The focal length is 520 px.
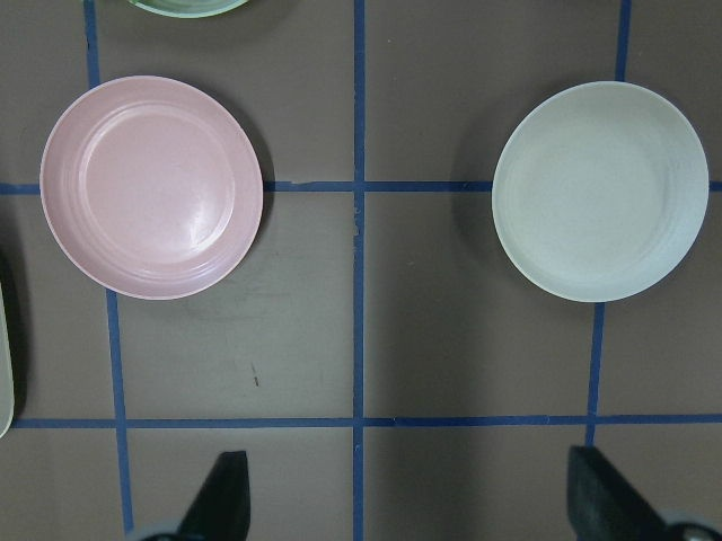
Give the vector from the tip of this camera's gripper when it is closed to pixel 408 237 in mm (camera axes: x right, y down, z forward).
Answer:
(31, -92, 349)

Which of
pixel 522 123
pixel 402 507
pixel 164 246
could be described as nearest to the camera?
pixel 522 123

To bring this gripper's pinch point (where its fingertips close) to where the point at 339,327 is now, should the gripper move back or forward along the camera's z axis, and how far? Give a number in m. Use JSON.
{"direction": "forward", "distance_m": 0.362}

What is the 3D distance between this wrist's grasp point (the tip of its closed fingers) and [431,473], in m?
0.42

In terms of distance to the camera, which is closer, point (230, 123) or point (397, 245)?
point (230, 123)

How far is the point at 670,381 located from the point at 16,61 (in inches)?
27.81

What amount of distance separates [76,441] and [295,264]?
293mm

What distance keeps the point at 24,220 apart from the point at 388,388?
39.0cm

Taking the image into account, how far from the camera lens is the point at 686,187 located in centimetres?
48.8

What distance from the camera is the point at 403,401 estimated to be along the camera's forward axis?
53.7 cm

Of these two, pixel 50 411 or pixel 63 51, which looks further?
pixel 50 411

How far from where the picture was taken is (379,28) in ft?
1.56

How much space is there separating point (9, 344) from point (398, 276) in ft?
1.28

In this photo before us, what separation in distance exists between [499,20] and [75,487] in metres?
0.63

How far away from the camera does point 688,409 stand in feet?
1.78

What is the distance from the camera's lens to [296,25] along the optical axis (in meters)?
0.47

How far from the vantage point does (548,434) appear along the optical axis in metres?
0.55

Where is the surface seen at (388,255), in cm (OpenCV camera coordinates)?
(2.4, -1.7, 51.2)

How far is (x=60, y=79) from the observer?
18.84 inches

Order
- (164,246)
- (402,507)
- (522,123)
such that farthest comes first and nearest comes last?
(402,507) > (164,246) > (522,123)

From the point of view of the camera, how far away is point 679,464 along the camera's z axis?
55.4 cm

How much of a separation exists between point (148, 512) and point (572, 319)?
484mm

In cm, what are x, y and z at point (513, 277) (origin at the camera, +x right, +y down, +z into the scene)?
(14.8, 0.5, 51.7)

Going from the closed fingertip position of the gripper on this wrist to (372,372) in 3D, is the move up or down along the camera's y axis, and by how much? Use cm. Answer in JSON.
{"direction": "down", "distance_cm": 4.4}

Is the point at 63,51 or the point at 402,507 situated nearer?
the point at 63,51

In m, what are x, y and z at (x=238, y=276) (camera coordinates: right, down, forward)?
(-0.123, 0.004, 0.513)

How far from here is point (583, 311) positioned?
0.52 metres
